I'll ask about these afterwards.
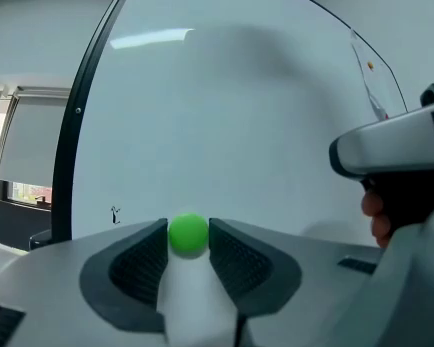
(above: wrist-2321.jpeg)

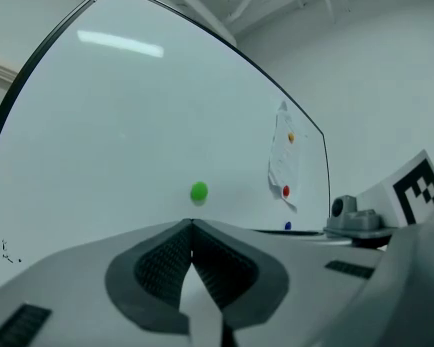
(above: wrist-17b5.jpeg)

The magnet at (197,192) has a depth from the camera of 238 millimeters.
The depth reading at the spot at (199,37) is 270 millimeters.
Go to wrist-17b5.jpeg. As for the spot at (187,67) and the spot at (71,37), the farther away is the spot at (187,67).
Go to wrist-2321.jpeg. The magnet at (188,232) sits 108 millimeters from the camera.
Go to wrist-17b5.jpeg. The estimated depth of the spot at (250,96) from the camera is 362 millimeters.
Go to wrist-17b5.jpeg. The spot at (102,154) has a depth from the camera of 152 millimeters.
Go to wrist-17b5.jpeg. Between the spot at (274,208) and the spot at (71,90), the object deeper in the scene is the spot at (274,208).
